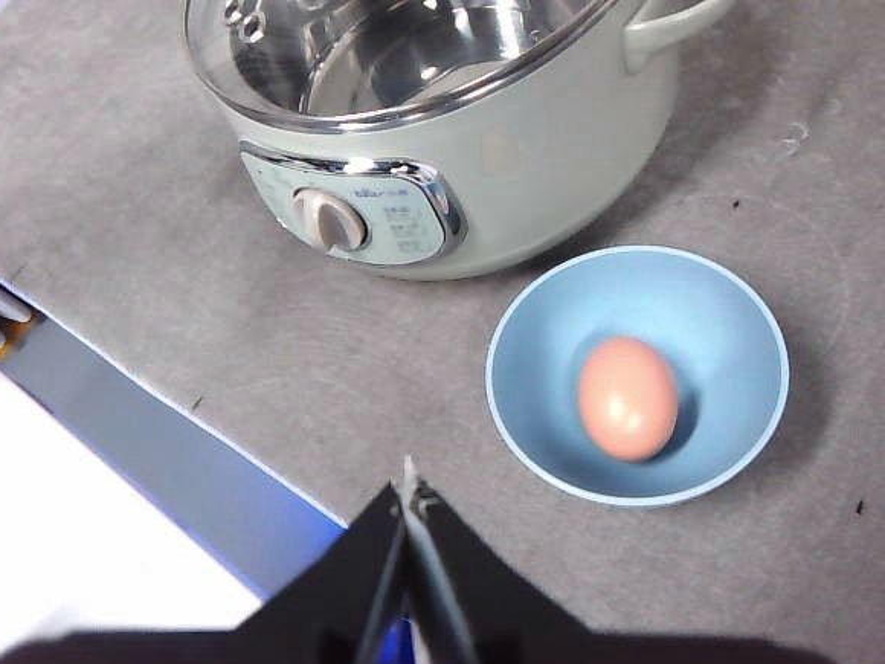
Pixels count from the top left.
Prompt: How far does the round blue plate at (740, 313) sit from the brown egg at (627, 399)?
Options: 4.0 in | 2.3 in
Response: 2.3 in

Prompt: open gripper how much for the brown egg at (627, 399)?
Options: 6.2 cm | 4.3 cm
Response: 4.3 cm

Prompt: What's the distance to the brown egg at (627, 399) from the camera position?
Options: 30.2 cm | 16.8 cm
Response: 30.2 cm

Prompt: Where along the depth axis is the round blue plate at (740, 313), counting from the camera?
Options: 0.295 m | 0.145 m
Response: 0.295 m

